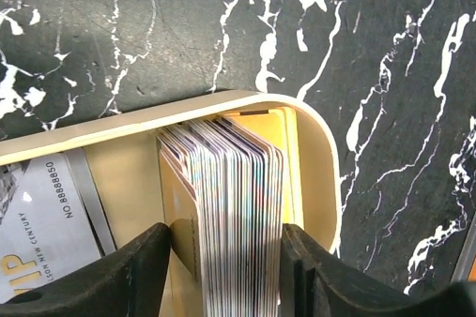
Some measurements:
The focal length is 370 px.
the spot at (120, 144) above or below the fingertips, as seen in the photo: above
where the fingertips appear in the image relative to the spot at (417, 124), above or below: below
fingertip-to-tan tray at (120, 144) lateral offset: 2 inches to the left
